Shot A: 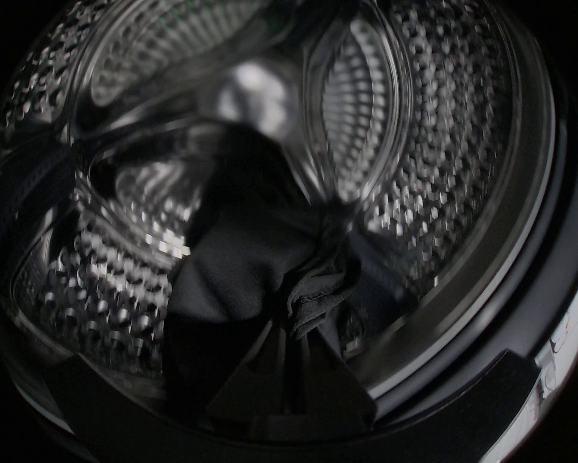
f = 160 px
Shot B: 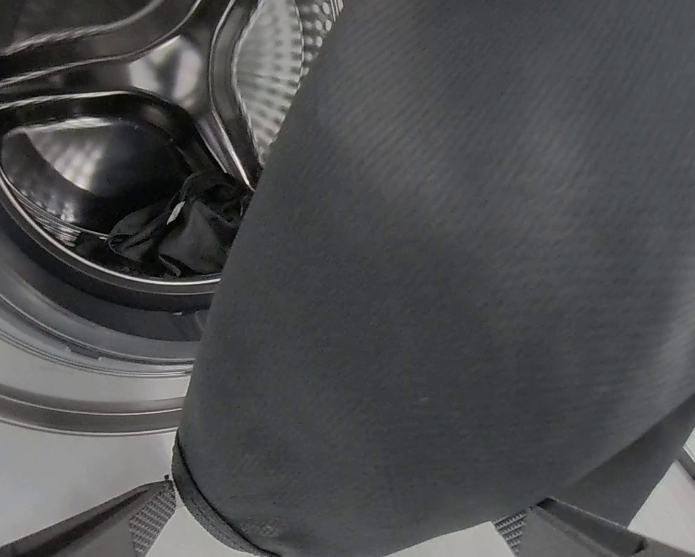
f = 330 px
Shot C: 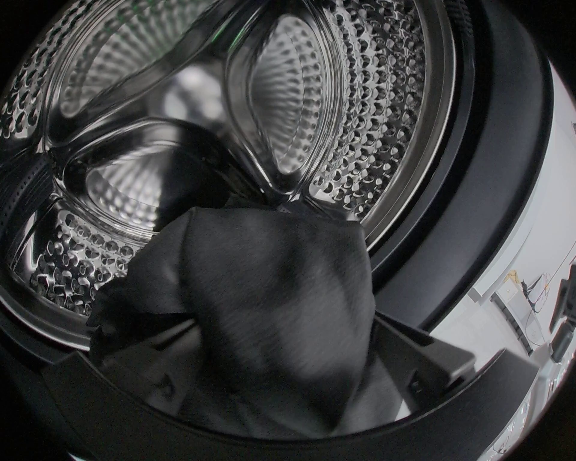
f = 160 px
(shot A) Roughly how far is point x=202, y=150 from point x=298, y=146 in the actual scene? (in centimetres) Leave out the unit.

11.2

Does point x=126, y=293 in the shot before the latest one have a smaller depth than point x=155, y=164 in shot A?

No.

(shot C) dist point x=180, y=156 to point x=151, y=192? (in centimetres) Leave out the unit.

8.1

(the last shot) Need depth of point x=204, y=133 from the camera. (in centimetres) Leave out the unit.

17.8

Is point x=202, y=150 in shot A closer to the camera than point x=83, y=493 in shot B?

Yes.

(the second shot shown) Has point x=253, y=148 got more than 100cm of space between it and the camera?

No.

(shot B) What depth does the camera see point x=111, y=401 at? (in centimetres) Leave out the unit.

17.8

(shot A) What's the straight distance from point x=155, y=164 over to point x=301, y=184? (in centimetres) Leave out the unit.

18.9

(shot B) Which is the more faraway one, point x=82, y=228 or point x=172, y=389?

point x=82, y=228

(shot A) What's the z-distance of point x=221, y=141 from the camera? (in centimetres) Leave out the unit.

15.0

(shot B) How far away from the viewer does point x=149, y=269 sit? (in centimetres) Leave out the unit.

29.9

